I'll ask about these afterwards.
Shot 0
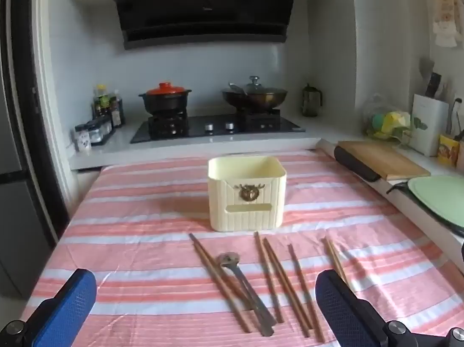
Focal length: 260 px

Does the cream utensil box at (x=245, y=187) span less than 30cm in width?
yes

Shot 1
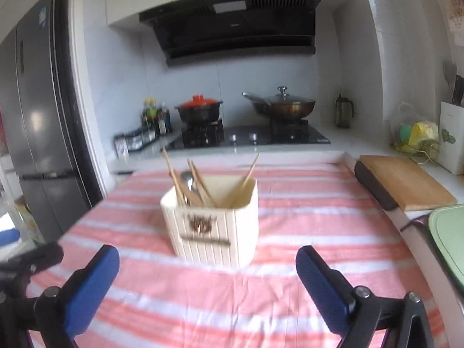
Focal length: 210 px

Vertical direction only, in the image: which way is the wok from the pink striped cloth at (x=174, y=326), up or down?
up

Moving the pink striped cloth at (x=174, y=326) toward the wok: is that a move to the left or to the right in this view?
right

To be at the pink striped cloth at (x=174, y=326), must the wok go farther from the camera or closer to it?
closer

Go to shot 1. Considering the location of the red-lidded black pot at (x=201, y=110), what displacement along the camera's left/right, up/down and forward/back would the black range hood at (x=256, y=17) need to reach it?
left: 27.6cm; down: 50.4cm; forward: 14.6cm

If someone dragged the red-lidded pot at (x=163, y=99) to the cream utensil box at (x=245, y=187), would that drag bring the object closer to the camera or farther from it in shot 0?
closer

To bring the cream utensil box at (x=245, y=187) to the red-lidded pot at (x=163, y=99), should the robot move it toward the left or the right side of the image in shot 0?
left

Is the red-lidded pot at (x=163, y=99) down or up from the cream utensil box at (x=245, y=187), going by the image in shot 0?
up

